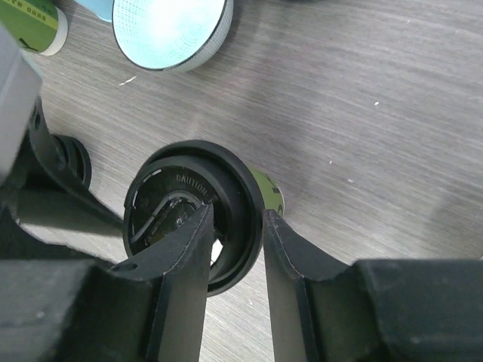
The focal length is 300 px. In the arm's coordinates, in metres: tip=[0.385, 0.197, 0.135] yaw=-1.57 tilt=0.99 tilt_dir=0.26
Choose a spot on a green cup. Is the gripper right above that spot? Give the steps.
Green cup: pixel (35, 23)
Spot straight below the gripper: (237, 216)
Offset right in the picture ≈ -0.272 m
Offset up in the picture ≈ 0.203 m
Picture right, in the arm's axes = (cos(yaw), sin(yaw)) = (cos(-1.57), sin(-1.57)) = (0.001, -1.000)
Picture up, in the arm's axes = (-sin(yaw), cos(yaw)) = (1.000, 0.001)
Move = offset right · picture right + offset up · picture up = -0.272 · (0.001, -1.000) + 0.203 · (1.000, 0.001) = (0.203, 0.272) m
Target = tip + move = (0.385, 0.197) + (0.203, 0.272) = (0.588, 0.469) m
Length of the move = √(0.203² + 0.272²) = 0.339 m
Lined up (within 0.02 m)? 0.339 ≥ 0.02, so no
